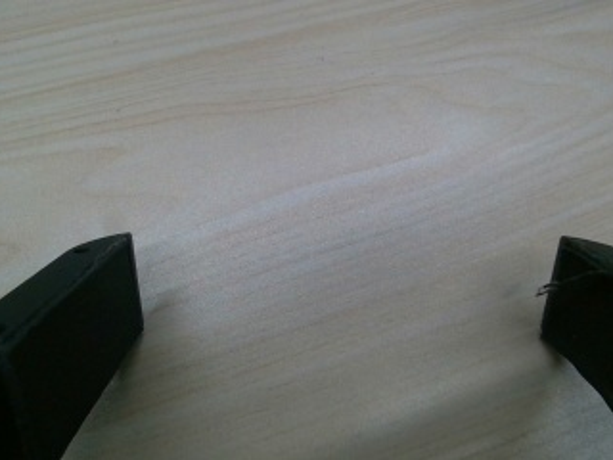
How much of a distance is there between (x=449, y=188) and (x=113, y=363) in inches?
3.95

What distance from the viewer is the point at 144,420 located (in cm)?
10.0

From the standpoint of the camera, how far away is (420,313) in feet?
0.364

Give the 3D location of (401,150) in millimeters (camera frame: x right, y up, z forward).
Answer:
(30, 25, 131)

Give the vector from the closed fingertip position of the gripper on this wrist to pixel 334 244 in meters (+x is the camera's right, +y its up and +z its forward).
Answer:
(-0.001, 0.003, 0.005)

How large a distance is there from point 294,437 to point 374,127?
93mm

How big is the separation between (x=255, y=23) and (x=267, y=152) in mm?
55

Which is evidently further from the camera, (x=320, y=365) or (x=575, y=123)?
(x=575, y=123)

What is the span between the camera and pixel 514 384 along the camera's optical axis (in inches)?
4.08

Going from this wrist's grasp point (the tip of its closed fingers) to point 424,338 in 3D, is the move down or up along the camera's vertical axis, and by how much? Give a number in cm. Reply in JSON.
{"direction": "down", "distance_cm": 2.1}

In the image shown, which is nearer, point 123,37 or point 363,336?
point 363,336

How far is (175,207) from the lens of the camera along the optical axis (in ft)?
0.402

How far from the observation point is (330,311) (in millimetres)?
111

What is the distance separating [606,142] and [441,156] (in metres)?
0.054

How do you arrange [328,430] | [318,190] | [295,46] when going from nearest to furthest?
[328,430]
[318,190]
[295,46]

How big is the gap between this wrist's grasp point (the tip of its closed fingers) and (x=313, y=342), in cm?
2.3

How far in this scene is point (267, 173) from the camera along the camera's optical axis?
0.127m

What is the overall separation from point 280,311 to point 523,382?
6.4 centimetres

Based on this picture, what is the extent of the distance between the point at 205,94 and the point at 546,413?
0.440 feet

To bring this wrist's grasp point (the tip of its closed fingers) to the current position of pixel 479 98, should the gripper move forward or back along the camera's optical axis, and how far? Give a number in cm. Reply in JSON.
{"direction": "forward", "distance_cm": 2.5}

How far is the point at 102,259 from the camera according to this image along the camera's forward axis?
7.6cm

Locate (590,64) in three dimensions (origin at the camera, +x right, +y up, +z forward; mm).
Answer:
(99, 58, 145)

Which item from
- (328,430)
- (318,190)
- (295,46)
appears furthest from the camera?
(295,46)

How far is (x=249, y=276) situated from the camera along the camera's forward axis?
0.376ft

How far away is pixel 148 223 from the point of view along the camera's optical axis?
0.395 feet

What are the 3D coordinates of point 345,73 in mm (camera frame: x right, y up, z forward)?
(13, 53, 142)

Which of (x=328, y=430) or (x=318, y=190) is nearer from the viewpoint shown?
(x=328, y=430)
